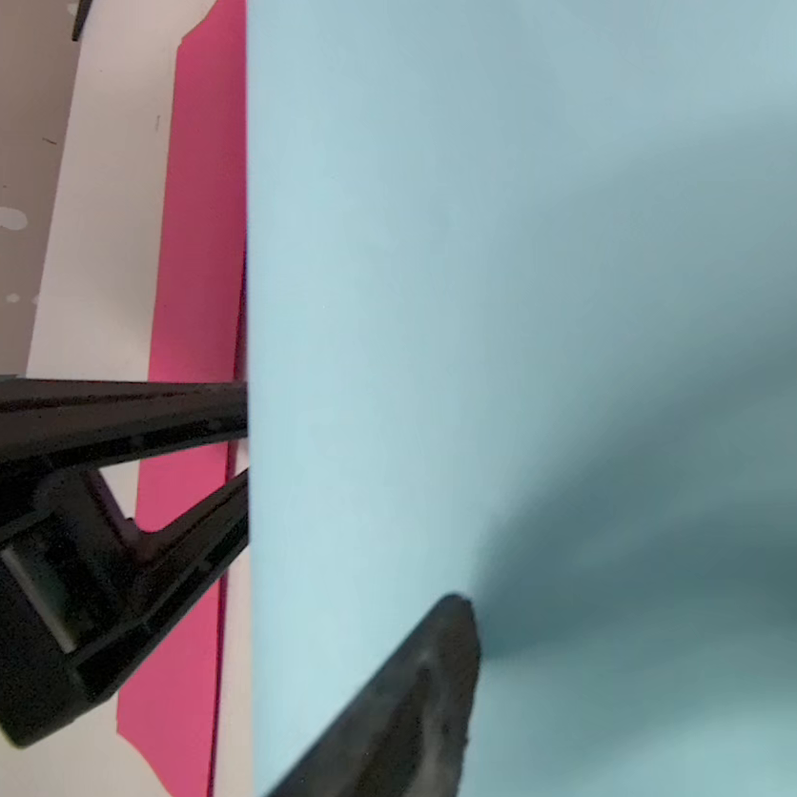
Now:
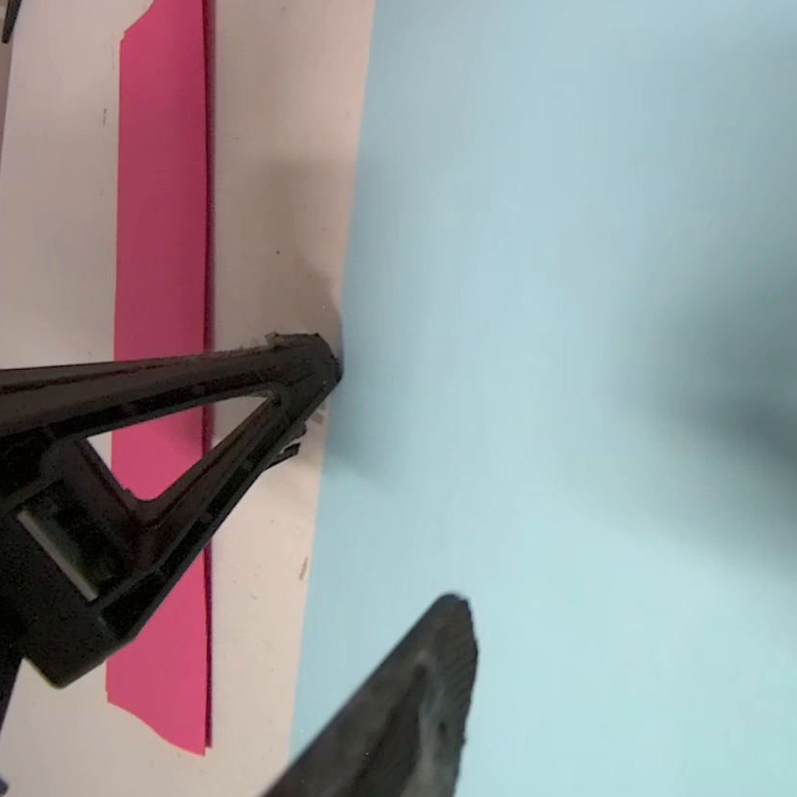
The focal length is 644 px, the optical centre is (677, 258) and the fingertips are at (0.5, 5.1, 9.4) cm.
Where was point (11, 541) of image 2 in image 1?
out of view
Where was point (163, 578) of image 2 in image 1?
[150, 631]
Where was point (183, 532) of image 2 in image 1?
[179, 580]
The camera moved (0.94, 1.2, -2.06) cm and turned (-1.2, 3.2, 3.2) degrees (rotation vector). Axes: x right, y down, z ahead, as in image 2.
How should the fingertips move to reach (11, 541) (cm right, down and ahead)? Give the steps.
Match in image 1: out of view, so can't triangulate
Estimated depth ≈ 14.3 cm
Right of the camera ≈ -14.8 cm
Down from the camera ≈ 5.9 cm
From the fingertips = (right, down, depth) − fingertips = (-14.8, 5.9, 14.3) − (0.5, 5.1, 9.4) = (-15.3, 0.8, 4.9) cm
Would closing now pinch that exact spot? no
